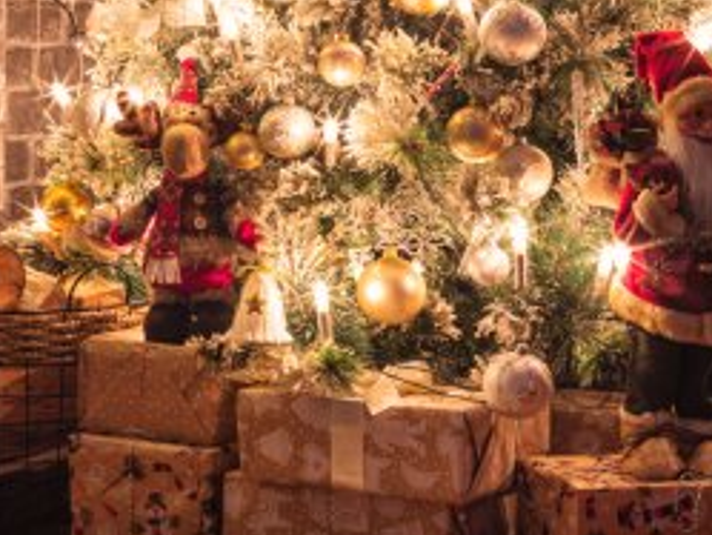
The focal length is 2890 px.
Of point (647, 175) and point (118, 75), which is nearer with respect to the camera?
point (647, 175)

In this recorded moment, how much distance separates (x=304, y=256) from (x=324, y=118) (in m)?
0.28

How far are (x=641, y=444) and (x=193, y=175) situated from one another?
36.4 inches

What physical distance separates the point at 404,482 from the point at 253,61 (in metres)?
0.89

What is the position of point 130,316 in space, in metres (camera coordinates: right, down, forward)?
(-0.43, 0.09, 5.53)

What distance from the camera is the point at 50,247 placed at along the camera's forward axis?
5.65 meters

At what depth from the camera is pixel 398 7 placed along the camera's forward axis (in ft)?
17.3

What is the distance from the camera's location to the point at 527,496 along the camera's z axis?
16.5 ft

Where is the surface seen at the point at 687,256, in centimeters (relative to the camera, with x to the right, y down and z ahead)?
(55, -2, 488)

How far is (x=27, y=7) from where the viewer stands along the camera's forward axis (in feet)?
20.0

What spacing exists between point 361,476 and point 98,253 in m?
0.84

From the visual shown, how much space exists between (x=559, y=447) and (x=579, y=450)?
4cm

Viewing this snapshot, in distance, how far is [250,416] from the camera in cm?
504

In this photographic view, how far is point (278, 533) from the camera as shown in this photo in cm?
508

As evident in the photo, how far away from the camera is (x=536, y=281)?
210 inches

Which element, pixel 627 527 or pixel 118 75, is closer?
pixel 627 527

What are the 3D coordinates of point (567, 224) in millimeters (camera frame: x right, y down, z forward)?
(387, -79, 5348)

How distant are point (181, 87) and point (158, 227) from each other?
0.28 metres

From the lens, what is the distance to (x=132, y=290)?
573 cm

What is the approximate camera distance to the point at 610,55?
5.33 metres
